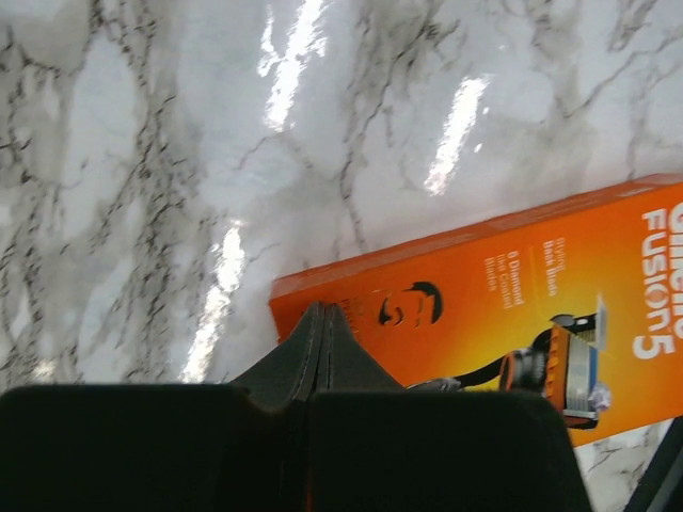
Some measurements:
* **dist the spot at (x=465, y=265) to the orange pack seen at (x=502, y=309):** 24 millimetres
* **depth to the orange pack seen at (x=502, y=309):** 161 millimetres
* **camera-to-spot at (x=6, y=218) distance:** 158 millimetres
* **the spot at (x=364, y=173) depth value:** 169 millimetres
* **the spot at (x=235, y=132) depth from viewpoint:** 161 millimetres
